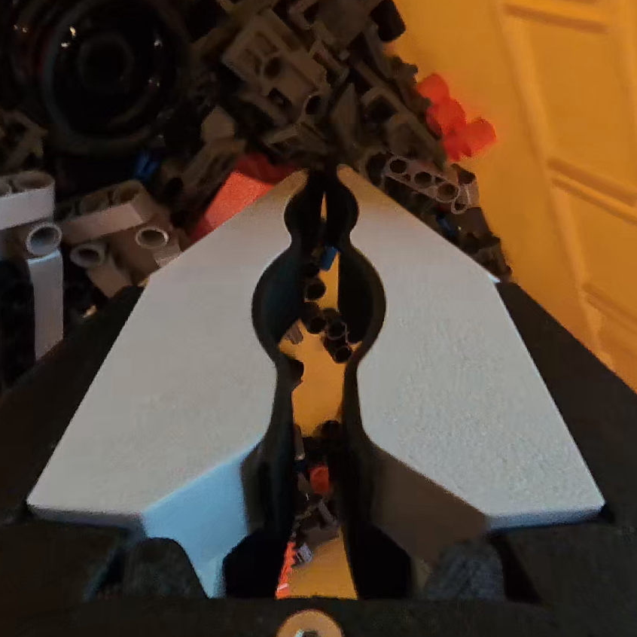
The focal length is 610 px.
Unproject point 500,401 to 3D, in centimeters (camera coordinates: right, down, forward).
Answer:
(2.3, 0.9, 7.8)

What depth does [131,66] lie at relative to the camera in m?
0.111

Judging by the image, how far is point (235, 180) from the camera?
0.143 metres

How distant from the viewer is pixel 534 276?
0.193m

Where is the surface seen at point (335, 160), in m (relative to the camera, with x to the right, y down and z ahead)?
(0.004, -0.042, 0.151)

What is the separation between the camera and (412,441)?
0.244 feet

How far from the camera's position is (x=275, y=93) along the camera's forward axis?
5.46 inches

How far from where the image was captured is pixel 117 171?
13.5 cm

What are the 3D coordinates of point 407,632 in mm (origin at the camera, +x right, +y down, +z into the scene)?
(7, 25, 56)

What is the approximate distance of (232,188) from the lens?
143 millimetres

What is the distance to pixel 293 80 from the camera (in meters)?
0.137

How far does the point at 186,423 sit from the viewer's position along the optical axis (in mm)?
77
